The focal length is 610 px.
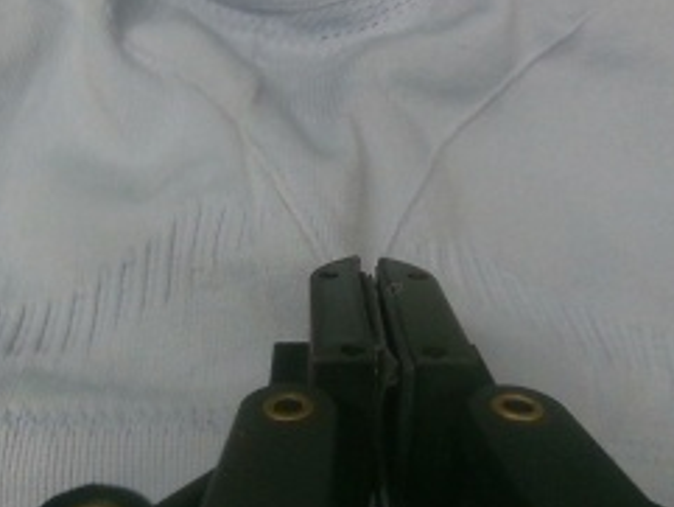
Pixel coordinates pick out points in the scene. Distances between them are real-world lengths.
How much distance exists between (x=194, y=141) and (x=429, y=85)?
7.8 centimetres

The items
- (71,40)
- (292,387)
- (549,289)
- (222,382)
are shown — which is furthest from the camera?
(71,40)

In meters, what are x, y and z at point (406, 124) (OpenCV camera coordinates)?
(0.022, -0.040, 0.194)

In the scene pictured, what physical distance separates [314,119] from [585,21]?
0.096 metres

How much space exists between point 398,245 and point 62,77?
0.116 meters

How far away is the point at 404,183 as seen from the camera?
7.21 inches

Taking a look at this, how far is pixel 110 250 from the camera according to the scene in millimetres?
166

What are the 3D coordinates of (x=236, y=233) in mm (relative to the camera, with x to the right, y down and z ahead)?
(-28, -5, 169)

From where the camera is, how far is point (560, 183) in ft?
0.614

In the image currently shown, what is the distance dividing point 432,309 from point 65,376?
97 millimetres

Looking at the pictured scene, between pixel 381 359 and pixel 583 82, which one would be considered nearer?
pixel 381 359

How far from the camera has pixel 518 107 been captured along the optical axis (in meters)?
0.198

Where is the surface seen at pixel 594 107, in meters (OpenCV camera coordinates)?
(0.081, -0.046, 0.197)

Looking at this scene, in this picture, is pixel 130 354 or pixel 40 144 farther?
pixel 40 144

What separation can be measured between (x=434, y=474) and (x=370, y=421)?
0.011 meters

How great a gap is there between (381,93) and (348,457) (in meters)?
0.143

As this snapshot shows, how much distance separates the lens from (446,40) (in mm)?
207

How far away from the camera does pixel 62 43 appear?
190 millimetres

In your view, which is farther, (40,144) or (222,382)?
(40,144)

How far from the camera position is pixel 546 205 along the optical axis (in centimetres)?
18.4

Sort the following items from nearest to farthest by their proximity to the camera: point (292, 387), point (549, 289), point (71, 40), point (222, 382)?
point (292, 387) < point (222, 382) < point (549, 289) < point (71, 40)

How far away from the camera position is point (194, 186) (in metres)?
0.176

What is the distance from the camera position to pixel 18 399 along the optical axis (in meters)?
0.136
